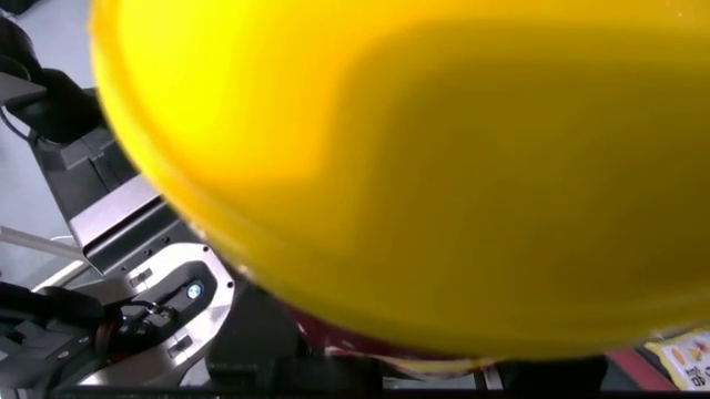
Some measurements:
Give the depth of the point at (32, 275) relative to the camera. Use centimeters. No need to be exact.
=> The point at (32, 275) sits about 147 centimeters away.
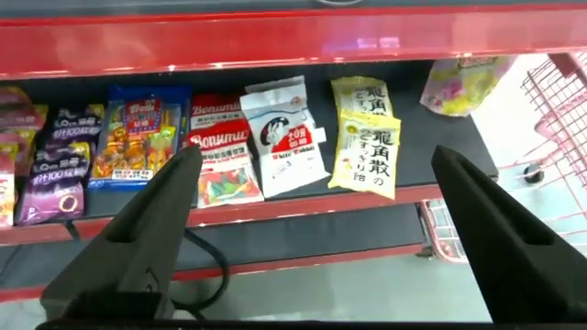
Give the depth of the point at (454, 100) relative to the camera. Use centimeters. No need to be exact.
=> The point at (454, 100) sits about 67 centimeters away.
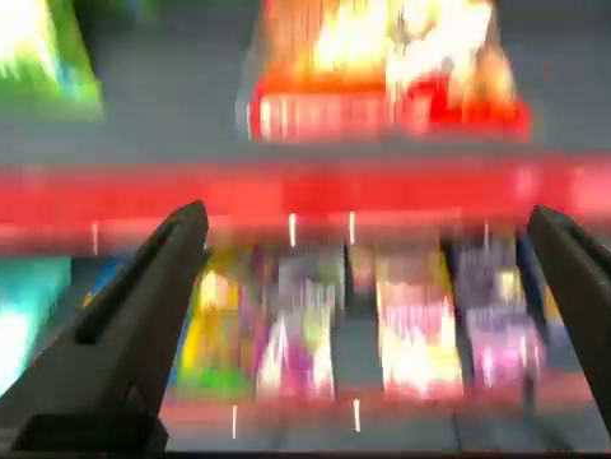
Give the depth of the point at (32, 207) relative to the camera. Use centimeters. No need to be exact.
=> The point at (32, 207) sits about 25 centimeters away.
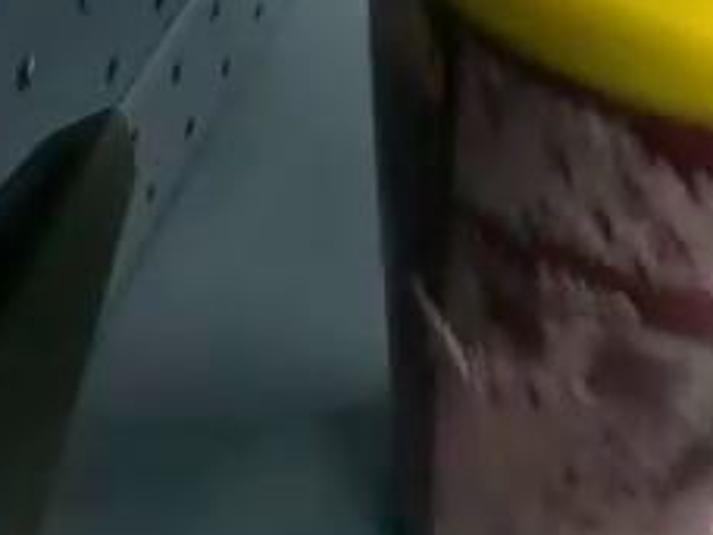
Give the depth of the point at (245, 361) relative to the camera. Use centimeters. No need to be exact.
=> The point at (245, 361) sits about 28 centimeters away.
